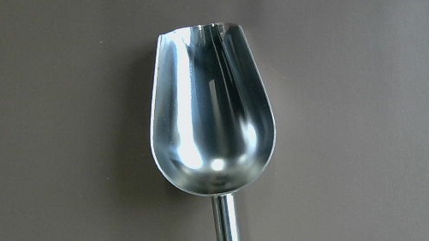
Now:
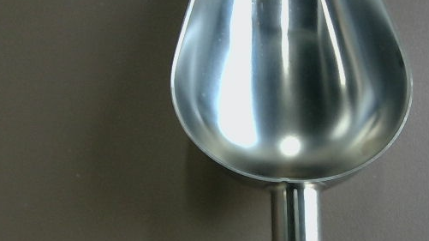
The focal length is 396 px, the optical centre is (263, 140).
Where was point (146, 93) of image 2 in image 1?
[140, 129]
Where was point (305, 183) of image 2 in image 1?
[226, 193]
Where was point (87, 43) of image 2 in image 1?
[100, 98]
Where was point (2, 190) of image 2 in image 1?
[65, 190]
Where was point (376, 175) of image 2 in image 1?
[276, 172]
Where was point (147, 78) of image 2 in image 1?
[139, 119]
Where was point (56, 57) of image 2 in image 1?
[82, 108]
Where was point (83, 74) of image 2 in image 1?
[100, 118]
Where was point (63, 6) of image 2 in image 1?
[81, 73]
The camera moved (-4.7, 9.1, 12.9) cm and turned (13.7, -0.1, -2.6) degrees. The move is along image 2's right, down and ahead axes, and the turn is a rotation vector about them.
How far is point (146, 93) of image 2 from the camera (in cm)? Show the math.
Match in image 1: (140, 129)
Lens distortion: small
With the camera's turn undone = (140, 129) rotated by (-13.7, 0.1, 2.6) degrees = (137, 219)
Parallax in y = 219 − 93 = 126 px
Pixels from centre = 219 − 140 = 79 px
Depth = (focal length × move down − pixels from centre × move ahead) / parallax = (396 × 9.1 − 79 × 12.9) / 126 = (3603.6 − 1019.1) / 126 = 2584.5 / 126 = 20.5 cm
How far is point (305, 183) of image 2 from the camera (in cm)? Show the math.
Match in image 1: (226, 193)
Lens distortion: small
With the camera's turn undone = (226, 193) rotated by (-13.7, 0.1, 2.6) degrees = (220, 293)
Parallax in y = 293 − 183 = 110 px
Pixels from centre = 293 − 140 = 153 px
Depth = (focal length × move down − pixels from centre × move ahead) / parallax = (396 × 9.1 − 153 × 12.9) / 110 = (3603.6 − 1973.7) / 110 = 1629.9 / 110 = 14.8 cm
